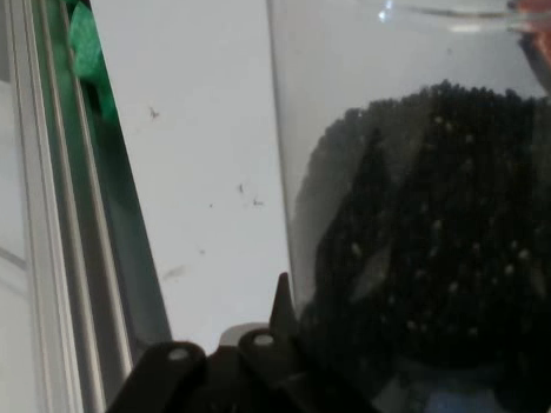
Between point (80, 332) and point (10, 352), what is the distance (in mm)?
90

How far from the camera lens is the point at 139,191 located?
508 millimetres

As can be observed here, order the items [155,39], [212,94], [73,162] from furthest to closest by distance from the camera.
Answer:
1. [73,162]
2. [155,39]
3. [212,94]

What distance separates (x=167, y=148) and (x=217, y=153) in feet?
0.20

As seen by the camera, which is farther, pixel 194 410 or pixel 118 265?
pixel 118 265

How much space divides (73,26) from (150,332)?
1.242ft

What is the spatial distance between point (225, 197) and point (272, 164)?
0.142 ft

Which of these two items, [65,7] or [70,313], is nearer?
[70,313]

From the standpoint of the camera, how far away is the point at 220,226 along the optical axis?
1.389 ft

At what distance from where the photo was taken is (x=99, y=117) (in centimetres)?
79.2

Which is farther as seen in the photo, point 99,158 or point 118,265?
point 99,158

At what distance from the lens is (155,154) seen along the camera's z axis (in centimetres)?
50.3

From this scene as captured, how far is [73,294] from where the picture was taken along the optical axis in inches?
23.37

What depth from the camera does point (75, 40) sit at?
32.41 inches

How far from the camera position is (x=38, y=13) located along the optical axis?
867mm

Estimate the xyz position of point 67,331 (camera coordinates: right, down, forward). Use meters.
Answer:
(-0.165, 0.099, 0.573)

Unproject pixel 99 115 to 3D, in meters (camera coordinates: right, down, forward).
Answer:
(-0.197, -0.102, 0.794)

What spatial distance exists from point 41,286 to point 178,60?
249 mm

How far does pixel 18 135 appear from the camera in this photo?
2.535 feet

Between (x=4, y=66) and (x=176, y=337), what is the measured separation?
0.57 metres

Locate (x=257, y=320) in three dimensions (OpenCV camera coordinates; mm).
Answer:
(-10, 60, 378)

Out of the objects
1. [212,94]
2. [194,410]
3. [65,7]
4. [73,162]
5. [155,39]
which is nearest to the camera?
[194,410]

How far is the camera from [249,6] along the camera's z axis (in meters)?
0.45
